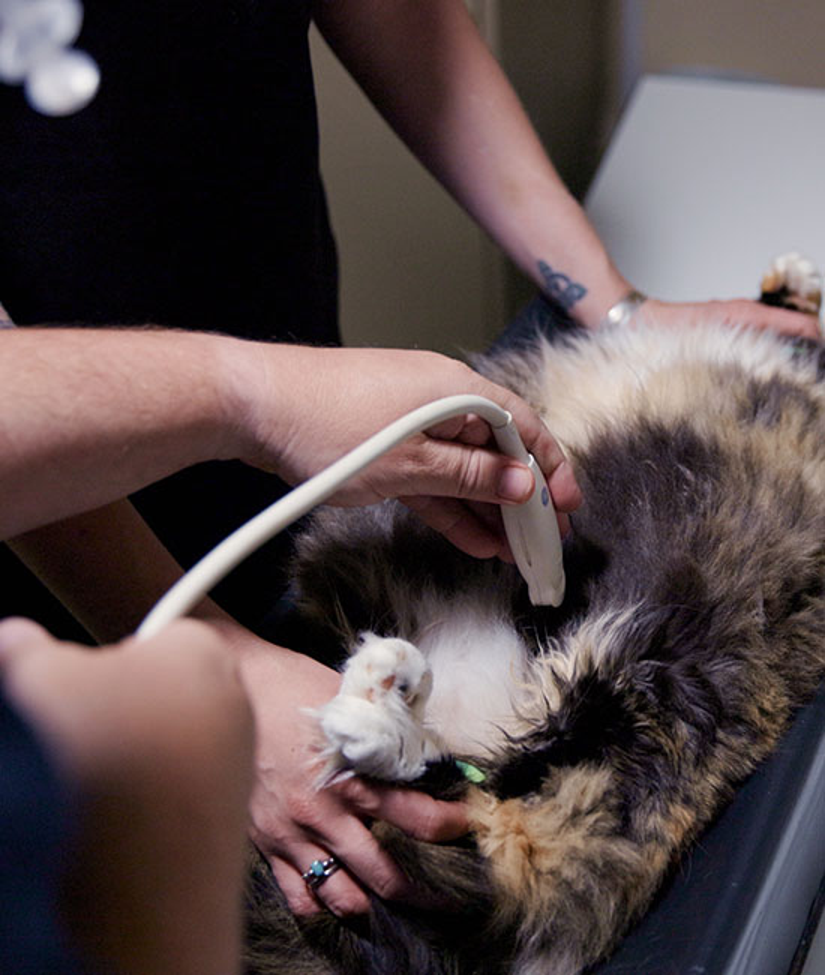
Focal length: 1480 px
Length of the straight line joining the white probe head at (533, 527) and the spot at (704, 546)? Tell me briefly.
Straight line: 12.5 cm.
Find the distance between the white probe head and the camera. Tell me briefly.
It's 68.7 cm away.
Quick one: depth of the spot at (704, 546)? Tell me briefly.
I'd say 76.7 cm.
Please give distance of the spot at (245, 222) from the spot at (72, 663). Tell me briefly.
~48.4 cm
